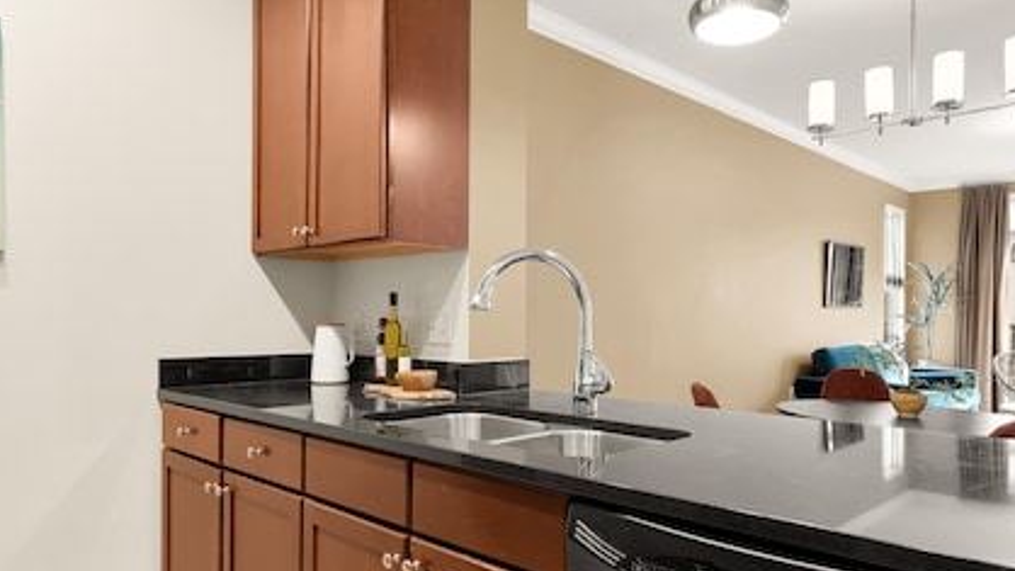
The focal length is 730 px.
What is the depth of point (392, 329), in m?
2.512
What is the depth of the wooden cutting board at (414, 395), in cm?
222.9
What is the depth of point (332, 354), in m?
2.615
